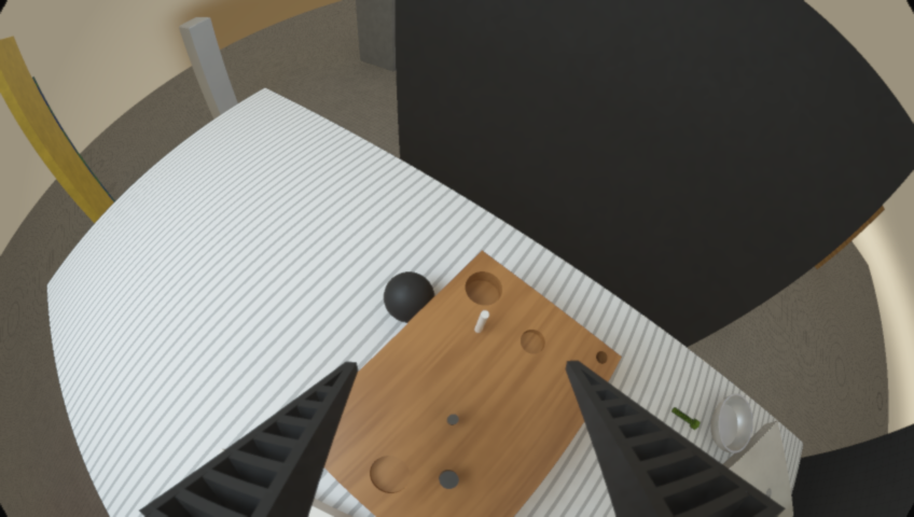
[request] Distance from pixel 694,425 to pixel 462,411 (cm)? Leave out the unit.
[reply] 23
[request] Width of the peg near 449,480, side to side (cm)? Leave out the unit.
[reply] 1
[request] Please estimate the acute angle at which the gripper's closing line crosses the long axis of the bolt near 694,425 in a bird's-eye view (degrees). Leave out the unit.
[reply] 37
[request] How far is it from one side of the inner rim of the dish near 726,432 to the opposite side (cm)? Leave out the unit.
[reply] 6
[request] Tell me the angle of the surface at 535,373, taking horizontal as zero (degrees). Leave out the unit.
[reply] 0
